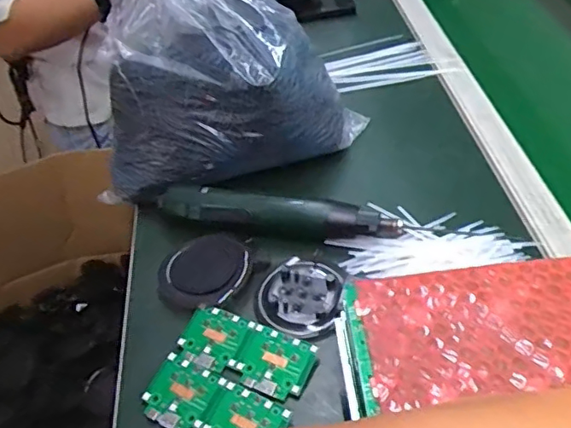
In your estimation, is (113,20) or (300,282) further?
(113,20)

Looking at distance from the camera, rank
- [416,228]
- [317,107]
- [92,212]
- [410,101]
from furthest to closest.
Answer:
1. [92,212]
2. [410,101]
3. [317,107]
4. [416,228]

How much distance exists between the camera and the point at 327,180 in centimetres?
69.7

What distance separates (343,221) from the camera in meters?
0.553

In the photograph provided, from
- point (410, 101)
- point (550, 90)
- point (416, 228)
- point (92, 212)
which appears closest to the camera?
point (416, 228)

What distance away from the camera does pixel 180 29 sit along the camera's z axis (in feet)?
1.912

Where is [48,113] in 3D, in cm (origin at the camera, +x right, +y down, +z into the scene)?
(-50.3, -21.3, 121.4)

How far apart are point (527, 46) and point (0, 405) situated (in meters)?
1.327

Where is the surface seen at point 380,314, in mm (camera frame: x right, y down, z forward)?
(62, 66, 377)

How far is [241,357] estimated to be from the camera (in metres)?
0.485

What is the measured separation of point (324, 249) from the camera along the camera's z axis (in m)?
0.566

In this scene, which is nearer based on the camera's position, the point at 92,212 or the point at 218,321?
the point at 218,321

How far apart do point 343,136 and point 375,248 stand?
17.3cm

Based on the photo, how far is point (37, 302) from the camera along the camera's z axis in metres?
1.050

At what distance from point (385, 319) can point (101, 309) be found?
77.7cm

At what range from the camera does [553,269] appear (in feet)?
1.286

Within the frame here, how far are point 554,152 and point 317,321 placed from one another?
3.965 feet

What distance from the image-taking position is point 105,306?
3.404 ft

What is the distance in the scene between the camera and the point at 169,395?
0.462 m

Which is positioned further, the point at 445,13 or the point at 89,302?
the point at 445,13

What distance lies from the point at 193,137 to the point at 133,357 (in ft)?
0.740

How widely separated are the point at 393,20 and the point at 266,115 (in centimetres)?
50.6

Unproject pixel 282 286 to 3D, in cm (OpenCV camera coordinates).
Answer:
(-0.2, 6.7, 53.3)
